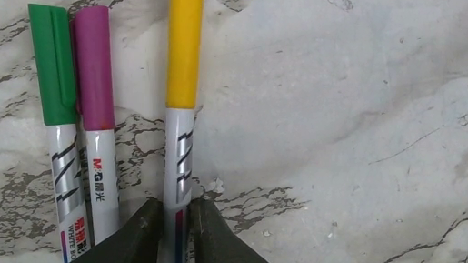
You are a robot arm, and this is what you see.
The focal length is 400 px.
**Which way is the green cap at (49, 17) from the fingertips, left or right, and how far?
Options: 41 mm to the left | 41 mm to the right**
41 mm to the left

**How far is the magenta cap at (92, 17) from the end effector fingertips?
Options: 155 mm | 73 mm**
73 mm

**How far is the yellow cap at (185, 5) displaced sideways from the gripper fingers (mm)?**
4 mm to the right.

**Looking down the gripper's axis, how far ahead of the tips is the yellow cap at (185, 5)?
Options: 44 mm | 79 mm**
44 mm

**How much more must the gripper move forward for its fingers to be level with the green cap at (49, 17)?
Options: 37 mm | 22 mm**
37 mm

